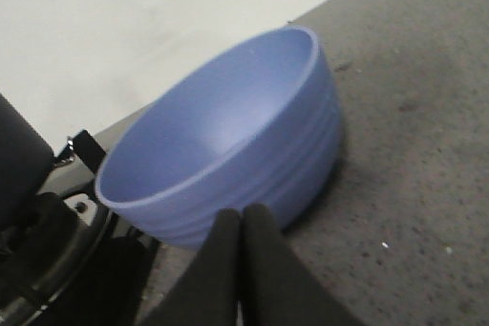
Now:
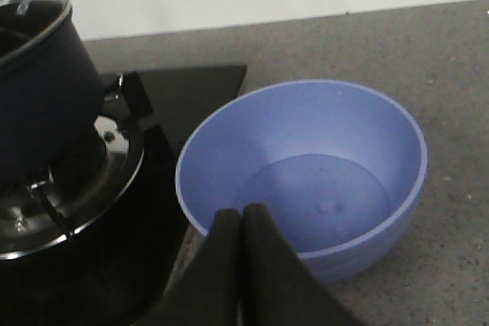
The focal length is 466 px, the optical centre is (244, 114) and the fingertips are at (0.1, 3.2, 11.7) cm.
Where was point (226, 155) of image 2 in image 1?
[166, 156]
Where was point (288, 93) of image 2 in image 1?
[210, 75]
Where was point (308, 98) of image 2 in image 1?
[230, 72]
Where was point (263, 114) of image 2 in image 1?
[193, 106]
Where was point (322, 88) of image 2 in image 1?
[236, 55]
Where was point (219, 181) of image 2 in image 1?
[169, 184]
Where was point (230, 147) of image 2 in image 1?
[170, 149]
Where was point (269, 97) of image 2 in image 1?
[192, 86]
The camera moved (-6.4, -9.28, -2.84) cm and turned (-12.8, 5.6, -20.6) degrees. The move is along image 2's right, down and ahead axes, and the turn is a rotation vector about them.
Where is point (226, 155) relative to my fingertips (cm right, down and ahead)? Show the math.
Match in image 1: (166, 156)
Lens distortion: small
Without the rotation = (166, 156) rotated by (12.8, -5.6, 20.6) degrees = (127, 14)
Parallax in y = 14 - 155 = -141 px
Pixels from centre = 14 - 114 = -100 px
Depth = (focal length * move down - pixels from centre * move ahead) / parallax = (466 * (-9.28) - (-100) * (-2.84)) / (-141) = (-4324.48 - 284) / (-141) = -4608.48 / (-141) = 32.7 cm
Right of the camera = (x - centre x) * depth / focal length = (226 - 244) * 32.7 / 466 = -1.3 cm
Down from the camera = (y - centre y) * depth / focal length = (155 - 114) * 32.7 / 466 = 2.9 cm
From the fingertips = (right, down, depth) - fingertips = (-1.3, 2.9, 32.7) - (0.1, 3.2, 11.7) = (-1.4, -0.3, 21.0) cm
Would the fingertips close on that exact spot? no
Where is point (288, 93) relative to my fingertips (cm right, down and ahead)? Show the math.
Match in image 1: (210, 75)
Lens distortion: small
Without the rotation = (210, 75) rotated by (12.8, -5.6, 20.6) degrees = (198, -51)
Parallax in y = -51 - 93 = -144 px
Pixels from centre = -51 - 114 = -165 px
Depth = (focal length * move down - pixels from centre * move ahead) / parallax = (466 * (-9.28) - (-165) * (-2.84)) / (-144) = (-4324.48 - 468.6) / (-144) = -4793.08 / (-144) = 33.3 cm
Right of the camera = (x - centre x) * depth / focal length = (288 - 244) * 33.3 / 466 = 3.1 cm
Down from the camera = (y - centre y) * depth / focal length = (93 - 114) * 33.3 / 466 = -1.5 cm
From the fingertips = (right, down, depth) - fingertips = (3.1, -1.5, 33.3) - (0.1, 3.2, 11.7) = (3.0, -4.7, 21.6) cm
Would the fingertips close on that exact spot? no
